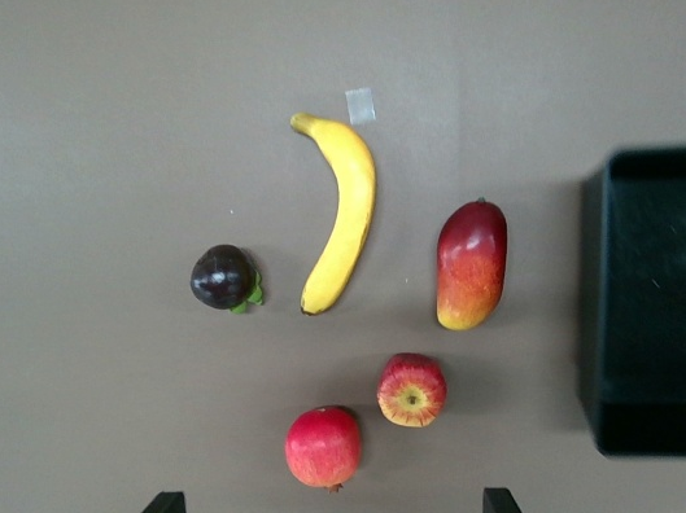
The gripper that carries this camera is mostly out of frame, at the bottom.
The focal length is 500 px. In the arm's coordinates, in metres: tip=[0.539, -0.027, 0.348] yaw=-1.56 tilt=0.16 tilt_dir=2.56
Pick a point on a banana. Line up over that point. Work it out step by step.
Banana: pixel (344, 149)
Where the gripper would land: (391, 294)
Error right in the picture ≈ -0.039 m
Error up in the picture ≈ 0.139 m
Picture right, in the arm's axes = (cos(yaw), sin(yaw)) = (cos(-1.56), sin(-1.56)) = (0.011, -1.000)
Picture up, in the arm's axes = (-sin(yaw), cos(yaw)) = (1.000, 0.011)
Move = error right × picture right + error up × picture up = -0.039 × (0.011, -1.000) + 0.139 × (1.000, 0.011) = (0.139, 0.041) m
Target = tip + move = (0.539, -0.027) + (0.139, 0.041) = (0.678, 0.014) m
Distance to move = √(0.139² + 0.041²) = 0.145 m
Lined up already (within 0.02 m)? 0.145 ≥ 0.02, so no
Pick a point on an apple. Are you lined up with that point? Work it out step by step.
Apple: pixel (413, 384)
Where the gripper would land: (391, 294)
Error right in the picture ≈ 0.021 m
Error up in the picture ≈ -0.072 m
Picture right, in the arm's axes = (cos(yaw), sin(yaw)) = (cos(-1.56), sin(-1.56)) = (0.011, -1.000)
Picture up, in the arm's axes = (-sin(yaw), cos(yaw)) = (1.000, 0.011)
Move = error right × picture right + error up × picture up = 0.021 × (0.011, -1.000) + (-0.072) × (1.000, 0.011) = (-0.072, -0.022) m
Target = tip + move = (0.539, -0.027) + (-0.072, -0.022) = (0.467, -0.049) m
Distance to move = √((-0.072)² + (-0.022)²) = 0.075 m
Lined up (within 0.02 m)? 0.075 ≥ 0.02, so no
